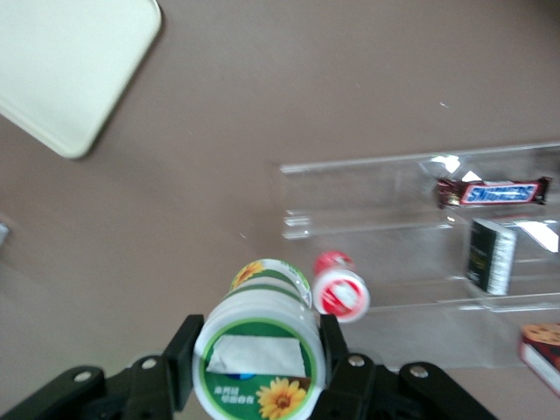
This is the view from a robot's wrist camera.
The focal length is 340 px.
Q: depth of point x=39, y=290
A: Approximately 562 millimeters
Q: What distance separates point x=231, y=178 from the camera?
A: Approximately 510 millimeters
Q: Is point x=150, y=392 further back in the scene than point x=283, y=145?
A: No
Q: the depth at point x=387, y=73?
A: Approximately 470 millimeters
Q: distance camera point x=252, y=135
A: Approximately 496 millimeters
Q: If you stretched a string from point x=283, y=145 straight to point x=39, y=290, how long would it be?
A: Approximately 475 millimeters
